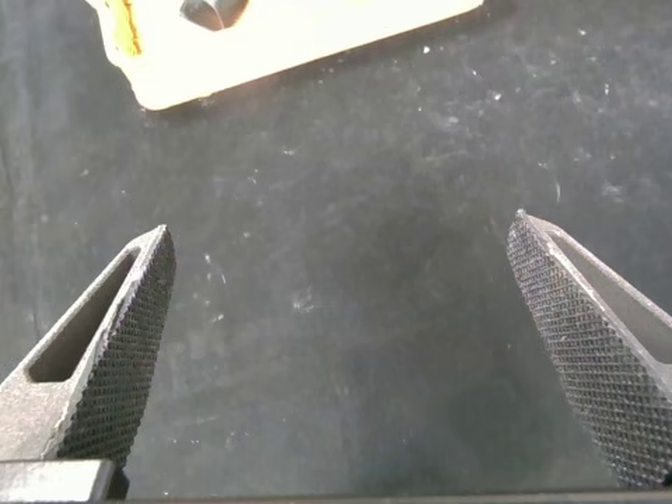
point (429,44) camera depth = 0.484 meters
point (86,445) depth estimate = 0.073 meters
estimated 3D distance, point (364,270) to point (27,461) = 0.348 meters
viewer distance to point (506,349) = 0.374 meters
